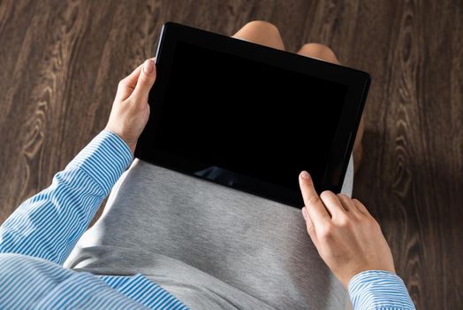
Prompt: From this photo, how wide is the shirt cuff at (104,159)? (Unit: metres) Reply in plain English.
Response: Roughly 0.059 m.

Prompt: real length of the tablet computer at (250,114)? (Unit: metres) Reply in plain English.
Response: Estimated 0.260 m.

Prompt: how far away is the shirt cuff at (104,159) from the camera in this shot
(Unit: metres) Reply in plain English.
Response: About 0.878 m.

Prompt: how far the shirt cuff at (104,159) from the tablet computer at (250,114)
(Unit: metres) Reply in plain English.
Response: About 0.189 m, straight-line.

Prompt: Quick one: depth of the tablet computer at (250,114)? (Unit: metres) Reply in plain English.
Response: It's roughly 0.910 m from the lens.

